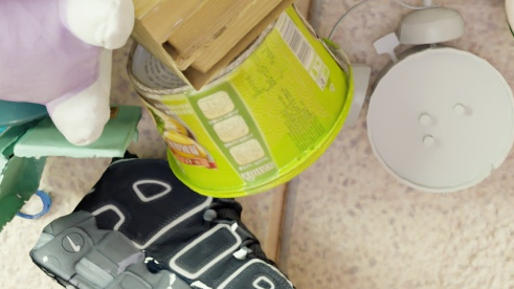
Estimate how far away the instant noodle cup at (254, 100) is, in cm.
65.7
